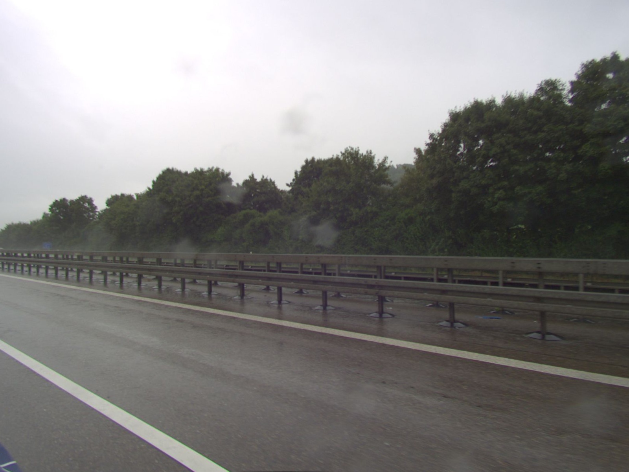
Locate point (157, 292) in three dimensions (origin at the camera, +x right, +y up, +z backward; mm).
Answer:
(-4987, -1719, -12070)

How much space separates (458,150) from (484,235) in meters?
6.23

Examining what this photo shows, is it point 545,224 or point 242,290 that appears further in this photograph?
point 545,224

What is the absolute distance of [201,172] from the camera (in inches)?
2033

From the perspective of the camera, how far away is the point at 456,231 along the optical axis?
2979 centimetres

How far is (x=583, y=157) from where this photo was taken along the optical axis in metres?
26.1

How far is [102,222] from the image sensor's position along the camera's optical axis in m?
65.7

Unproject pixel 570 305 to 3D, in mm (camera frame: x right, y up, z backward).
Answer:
(3404, -907, -5506)

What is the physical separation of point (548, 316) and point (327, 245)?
3039 centimetres

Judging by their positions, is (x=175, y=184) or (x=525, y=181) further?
(x=175, y=184)

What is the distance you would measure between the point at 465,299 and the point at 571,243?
2347 centimetres

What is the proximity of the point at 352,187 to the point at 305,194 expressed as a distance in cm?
531

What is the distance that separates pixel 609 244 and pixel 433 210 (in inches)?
411

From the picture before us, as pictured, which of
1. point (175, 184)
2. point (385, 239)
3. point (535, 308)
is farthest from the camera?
point (175, 184)

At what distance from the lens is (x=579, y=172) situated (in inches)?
955

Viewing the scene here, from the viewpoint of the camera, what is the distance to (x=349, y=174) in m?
36.5

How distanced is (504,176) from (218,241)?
30.3 m

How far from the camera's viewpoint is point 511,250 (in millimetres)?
27059

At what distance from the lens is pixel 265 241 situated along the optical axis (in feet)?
137

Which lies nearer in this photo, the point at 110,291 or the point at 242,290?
the point at 242,290

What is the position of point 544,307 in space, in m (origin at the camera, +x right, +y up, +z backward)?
(3.16, -0.96, -5.66)

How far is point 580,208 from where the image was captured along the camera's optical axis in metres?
24.5

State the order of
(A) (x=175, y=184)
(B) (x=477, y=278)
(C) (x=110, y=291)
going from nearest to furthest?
(B) (x=477, y=278) → (C) (x=110, y=291) → (A) (x=175, y=184)
